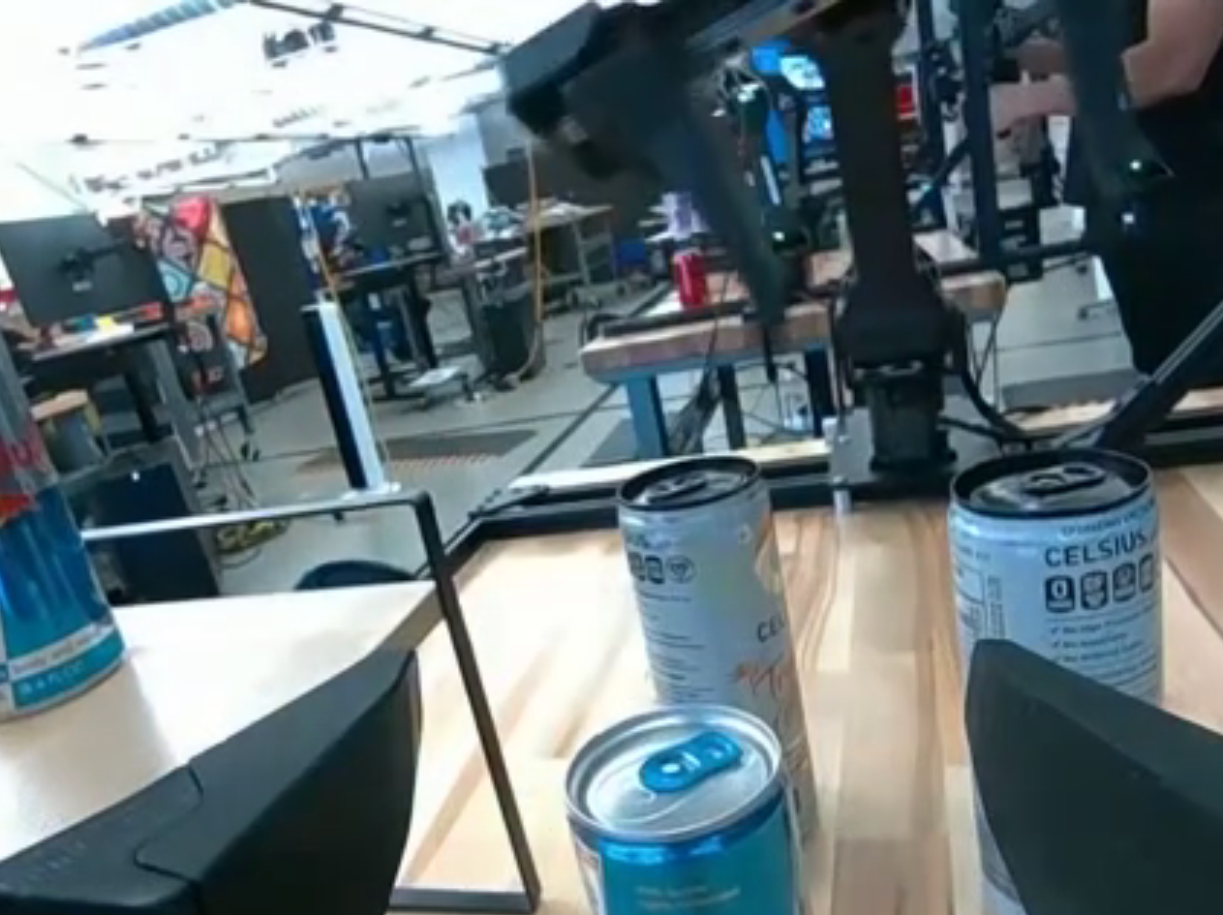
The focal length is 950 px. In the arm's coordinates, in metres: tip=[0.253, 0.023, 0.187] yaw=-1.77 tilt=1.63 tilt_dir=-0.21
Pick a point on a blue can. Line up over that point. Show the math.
Blue can: pixel (684, 869)
Spot straight below the gripper: below the image
Offset right in the image ≈ -0.010 m
Offset up in the image ≈ 0.074 m
Image right, in the arm's axes = (cos(yaw), sin(yaw)) = (cos(-1.77), sin(-1.77)) = (-0.198, -0.980)
Image up, in the arm's axes = (-sin(yaw), cos(yaw)) = (0.980, -0.198)
Move = offset right × image right + offset up × image up = -0.010 × (-0.198, -0.980) + 0.074 × (0.980, -0.198) = (0.074, -0.005) m
Target = tip + move = (0.253, 0.023) + (0.074, -0.005) = (0.327, 0.018) m
Distance to move = √(0.074² + (-0.005)²) = 0.074 m
Lined up before the move (within 0.02 m)? 0.074 ≥ 0.02, so no
